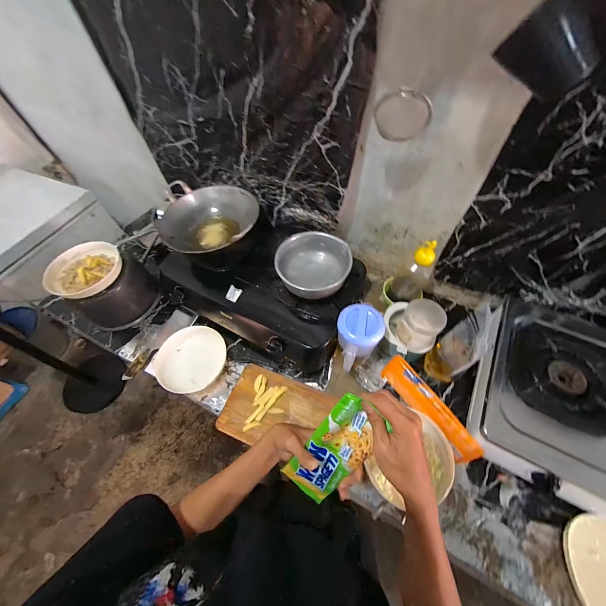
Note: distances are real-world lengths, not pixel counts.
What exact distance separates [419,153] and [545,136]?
19.7 centimetres

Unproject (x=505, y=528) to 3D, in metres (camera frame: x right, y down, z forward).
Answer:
(0.403, 0.450, 0.527)

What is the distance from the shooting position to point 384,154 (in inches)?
22.52

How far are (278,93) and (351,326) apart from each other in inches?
20.86

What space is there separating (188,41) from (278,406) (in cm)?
85.9

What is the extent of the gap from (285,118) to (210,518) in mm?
771

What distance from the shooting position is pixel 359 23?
1.404 ft

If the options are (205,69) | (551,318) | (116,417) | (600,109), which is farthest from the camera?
(116,417)

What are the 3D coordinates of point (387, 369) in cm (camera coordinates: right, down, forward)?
(21.9, 17.2, 68.3)

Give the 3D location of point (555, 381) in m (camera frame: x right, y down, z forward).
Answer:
(0.540, 0.168, 0.563)

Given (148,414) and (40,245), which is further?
(148,414)

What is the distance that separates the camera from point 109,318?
78.6 cm

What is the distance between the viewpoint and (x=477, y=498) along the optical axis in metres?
0.56

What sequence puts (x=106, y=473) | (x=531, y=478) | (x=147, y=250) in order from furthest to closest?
(x=106, y=473), (x=147, y=250), (x=531, y=478)

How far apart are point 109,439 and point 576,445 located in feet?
5.56

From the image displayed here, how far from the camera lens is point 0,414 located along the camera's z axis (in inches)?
49.10

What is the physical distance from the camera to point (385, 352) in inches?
29.81

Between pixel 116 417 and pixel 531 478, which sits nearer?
pixel 531 478

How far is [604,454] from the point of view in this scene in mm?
497

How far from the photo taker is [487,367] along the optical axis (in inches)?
24.18

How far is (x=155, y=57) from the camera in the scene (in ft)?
2.11

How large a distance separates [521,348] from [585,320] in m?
0.20

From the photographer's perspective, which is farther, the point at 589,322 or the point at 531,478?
the point at 589,322
